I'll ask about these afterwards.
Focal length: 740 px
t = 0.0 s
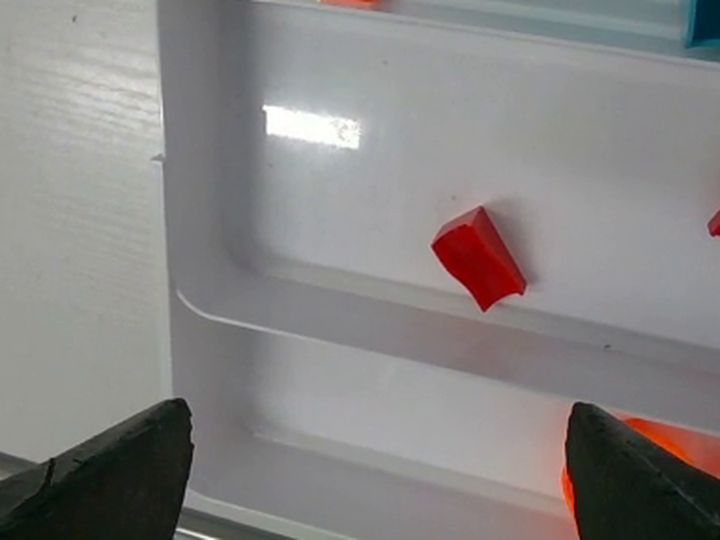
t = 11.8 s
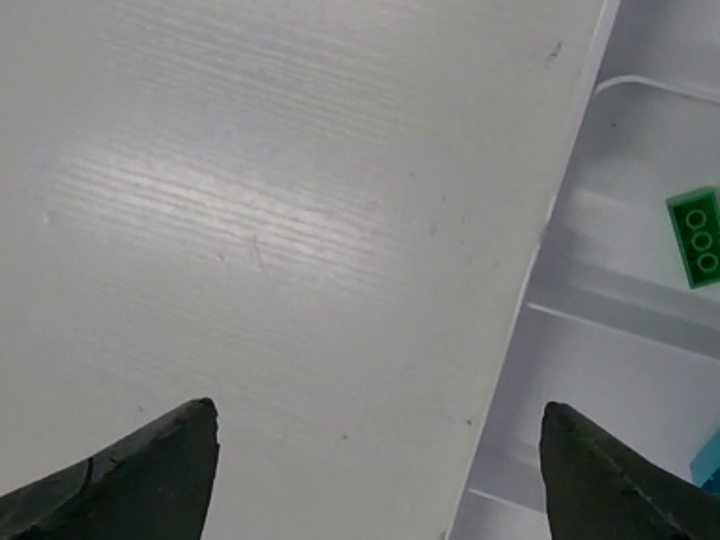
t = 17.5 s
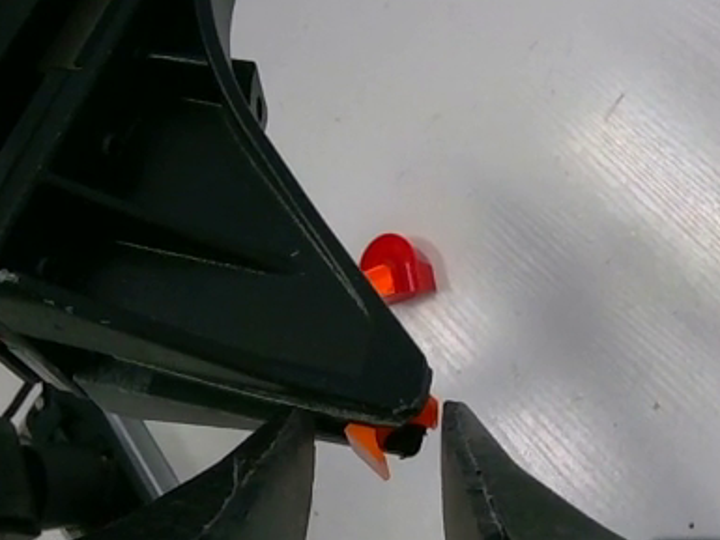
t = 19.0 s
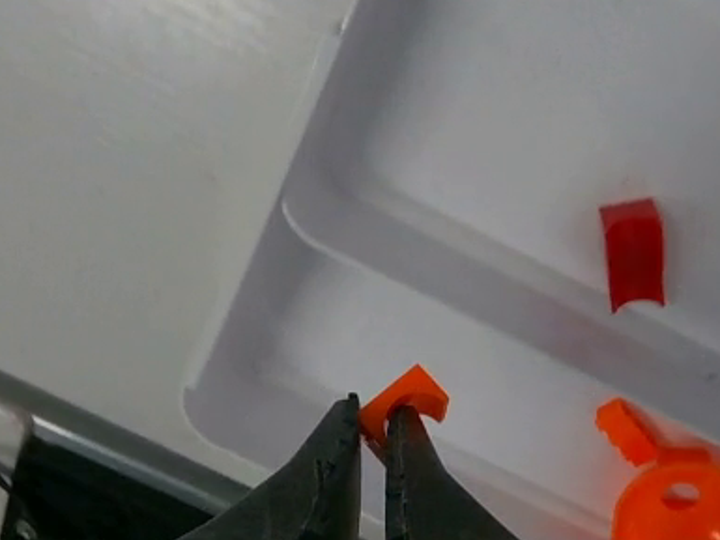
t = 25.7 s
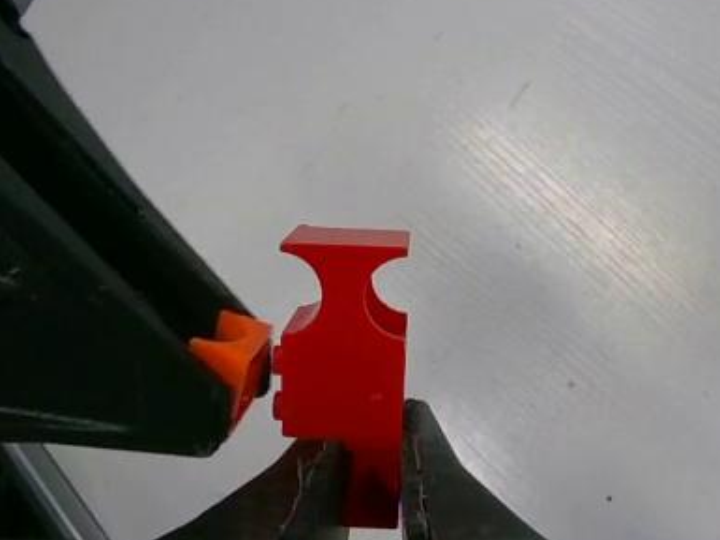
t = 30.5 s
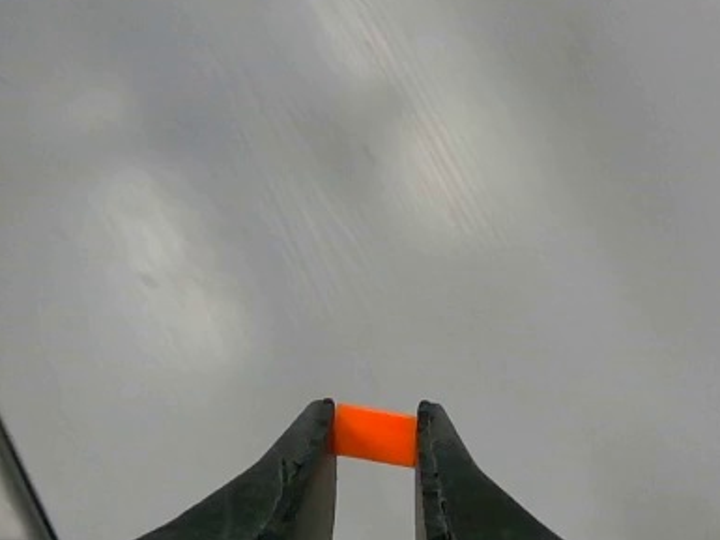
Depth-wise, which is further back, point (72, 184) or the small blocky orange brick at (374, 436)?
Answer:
point (72, 184)
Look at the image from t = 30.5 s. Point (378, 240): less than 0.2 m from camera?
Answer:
no
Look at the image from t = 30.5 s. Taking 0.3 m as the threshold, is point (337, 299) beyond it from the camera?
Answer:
yes
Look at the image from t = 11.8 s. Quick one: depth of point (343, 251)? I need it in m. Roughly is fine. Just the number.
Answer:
0.31
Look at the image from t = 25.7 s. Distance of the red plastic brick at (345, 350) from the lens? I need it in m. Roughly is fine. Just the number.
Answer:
0.12
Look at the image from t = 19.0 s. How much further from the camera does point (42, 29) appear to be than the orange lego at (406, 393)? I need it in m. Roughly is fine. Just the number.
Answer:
0.09
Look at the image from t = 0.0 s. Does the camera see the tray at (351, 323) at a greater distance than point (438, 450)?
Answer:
no
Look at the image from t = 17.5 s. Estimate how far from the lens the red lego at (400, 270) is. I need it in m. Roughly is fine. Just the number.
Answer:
0.43
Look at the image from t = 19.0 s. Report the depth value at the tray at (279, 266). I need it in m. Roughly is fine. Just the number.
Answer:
0.24
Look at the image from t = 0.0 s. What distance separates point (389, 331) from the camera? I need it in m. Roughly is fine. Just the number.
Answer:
0.25
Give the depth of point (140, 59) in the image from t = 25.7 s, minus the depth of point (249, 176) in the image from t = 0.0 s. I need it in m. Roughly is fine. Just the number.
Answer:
0.27
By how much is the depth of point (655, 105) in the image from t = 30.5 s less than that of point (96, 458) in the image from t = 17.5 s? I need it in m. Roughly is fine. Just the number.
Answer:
0.14
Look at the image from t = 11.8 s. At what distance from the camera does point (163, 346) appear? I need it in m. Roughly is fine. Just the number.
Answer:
0.35
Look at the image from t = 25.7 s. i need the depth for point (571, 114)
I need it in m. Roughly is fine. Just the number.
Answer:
0.39
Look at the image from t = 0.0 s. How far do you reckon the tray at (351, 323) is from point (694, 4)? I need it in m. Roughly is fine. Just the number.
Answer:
0.14
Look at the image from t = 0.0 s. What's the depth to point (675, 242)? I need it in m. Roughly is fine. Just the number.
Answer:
0.23
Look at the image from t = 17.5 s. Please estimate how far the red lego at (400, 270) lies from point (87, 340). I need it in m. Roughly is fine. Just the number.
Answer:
0.30
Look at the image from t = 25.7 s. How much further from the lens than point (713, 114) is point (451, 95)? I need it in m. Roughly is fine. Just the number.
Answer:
0.06
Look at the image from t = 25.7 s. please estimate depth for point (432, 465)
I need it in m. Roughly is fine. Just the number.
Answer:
0.10
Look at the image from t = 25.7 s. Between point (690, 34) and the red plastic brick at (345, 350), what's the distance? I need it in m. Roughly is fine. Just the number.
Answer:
0.33
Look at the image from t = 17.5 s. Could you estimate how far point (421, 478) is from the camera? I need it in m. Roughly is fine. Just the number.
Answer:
0.42
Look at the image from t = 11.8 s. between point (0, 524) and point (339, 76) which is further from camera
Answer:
point (339, 76)
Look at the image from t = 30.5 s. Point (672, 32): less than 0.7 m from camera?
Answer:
yes
